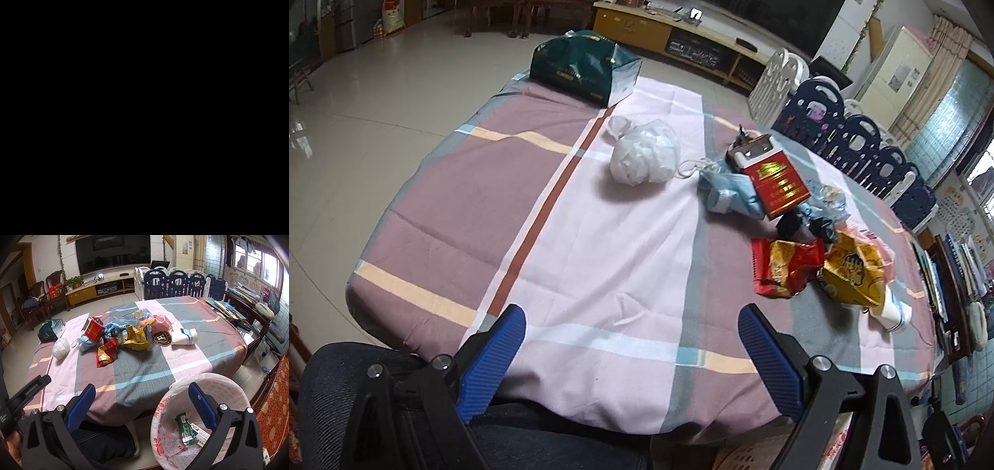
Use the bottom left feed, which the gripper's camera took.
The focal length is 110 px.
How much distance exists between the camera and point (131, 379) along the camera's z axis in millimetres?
273

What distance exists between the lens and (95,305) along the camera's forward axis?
1.84 meters

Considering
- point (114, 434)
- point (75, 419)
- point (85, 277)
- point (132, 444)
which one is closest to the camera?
point (75, 419)

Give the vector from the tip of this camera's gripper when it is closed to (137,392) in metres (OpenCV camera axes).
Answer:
(-0.014, 0.059, 0.118)

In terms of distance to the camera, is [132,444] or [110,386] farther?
[132,444]

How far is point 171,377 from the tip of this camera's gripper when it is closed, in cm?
16.2

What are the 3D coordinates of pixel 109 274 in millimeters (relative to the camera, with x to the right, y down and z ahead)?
(-791, -1799, 2009)

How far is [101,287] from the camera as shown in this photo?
1.88 meters

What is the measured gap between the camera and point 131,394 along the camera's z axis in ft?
0.80

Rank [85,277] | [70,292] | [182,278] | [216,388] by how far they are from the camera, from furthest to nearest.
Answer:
[85,277]
[70,292]
[182,278]
[216,388]

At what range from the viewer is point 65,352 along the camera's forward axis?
0.32m

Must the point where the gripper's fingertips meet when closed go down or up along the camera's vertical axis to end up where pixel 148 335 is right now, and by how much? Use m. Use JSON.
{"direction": "up", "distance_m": 0.081}

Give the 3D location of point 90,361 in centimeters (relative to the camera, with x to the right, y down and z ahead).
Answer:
(-16.4, 3.0, 31.7)

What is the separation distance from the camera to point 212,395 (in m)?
0.27

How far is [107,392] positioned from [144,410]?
0.349ft

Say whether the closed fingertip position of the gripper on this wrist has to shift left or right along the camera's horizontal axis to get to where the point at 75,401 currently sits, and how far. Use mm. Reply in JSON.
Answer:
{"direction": "left", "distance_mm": 59}

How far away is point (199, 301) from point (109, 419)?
77.2 cm

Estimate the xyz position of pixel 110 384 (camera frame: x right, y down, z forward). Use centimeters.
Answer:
(-8.4, 8.2, 26.2)

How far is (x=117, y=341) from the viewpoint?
32.6cm

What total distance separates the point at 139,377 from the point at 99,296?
8.314 feet

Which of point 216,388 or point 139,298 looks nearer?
point 216,388

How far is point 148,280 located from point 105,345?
141.1cm

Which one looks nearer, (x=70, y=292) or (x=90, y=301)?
(x=70, y=292)

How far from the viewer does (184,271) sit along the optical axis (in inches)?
75.91

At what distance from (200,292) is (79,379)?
6.899 ft

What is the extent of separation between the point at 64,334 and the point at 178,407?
1.867ft

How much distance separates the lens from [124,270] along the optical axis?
205.2 cm
